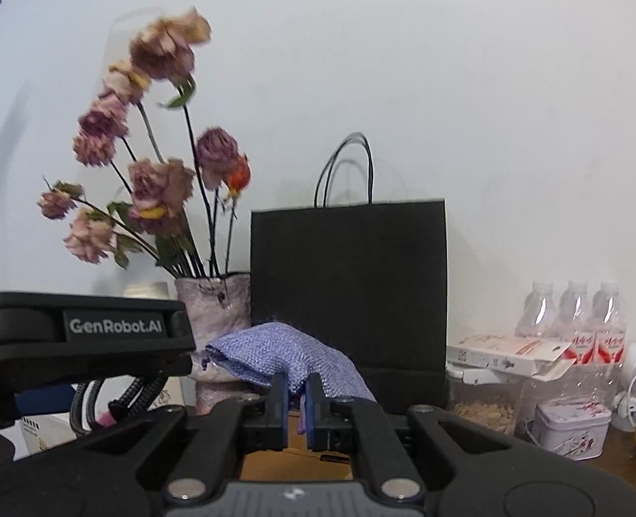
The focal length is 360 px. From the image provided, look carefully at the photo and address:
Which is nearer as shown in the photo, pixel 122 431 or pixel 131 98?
pixel 122 431

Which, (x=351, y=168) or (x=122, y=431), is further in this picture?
(x=351, y=168)

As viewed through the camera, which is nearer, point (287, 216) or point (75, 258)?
point (287, 216)

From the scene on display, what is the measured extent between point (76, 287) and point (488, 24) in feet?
3.27

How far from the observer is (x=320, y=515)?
0.151 feet

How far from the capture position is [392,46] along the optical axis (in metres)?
0.52

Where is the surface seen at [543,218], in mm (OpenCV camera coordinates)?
(341, -68, 472)

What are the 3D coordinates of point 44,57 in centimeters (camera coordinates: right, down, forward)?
(-82.9, -66.7, 76.4)

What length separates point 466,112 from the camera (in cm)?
49.8

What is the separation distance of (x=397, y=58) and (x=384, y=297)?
390mm

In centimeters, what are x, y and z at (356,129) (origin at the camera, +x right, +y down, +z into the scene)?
(6.2, -20.3, 54.4)

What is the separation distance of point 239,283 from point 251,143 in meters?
0.25

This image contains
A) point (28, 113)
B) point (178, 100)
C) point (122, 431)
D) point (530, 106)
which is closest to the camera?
point (122, 431)

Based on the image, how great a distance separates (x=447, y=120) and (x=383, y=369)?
378mm

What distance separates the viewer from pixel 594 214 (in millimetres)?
447

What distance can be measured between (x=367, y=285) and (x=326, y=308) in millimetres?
60

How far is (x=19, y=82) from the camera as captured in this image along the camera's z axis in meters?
0.80

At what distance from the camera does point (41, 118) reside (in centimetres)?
75.3

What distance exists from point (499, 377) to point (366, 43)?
539 millimetres

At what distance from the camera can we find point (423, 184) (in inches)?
20.50

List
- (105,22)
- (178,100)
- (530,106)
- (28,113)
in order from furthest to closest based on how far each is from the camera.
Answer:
(28,113) > (105,22) > (530,106) > (178,100)

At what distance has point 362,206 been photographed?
17.03 inches

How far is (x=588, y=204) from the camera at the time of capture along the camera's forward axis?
0.45 metres
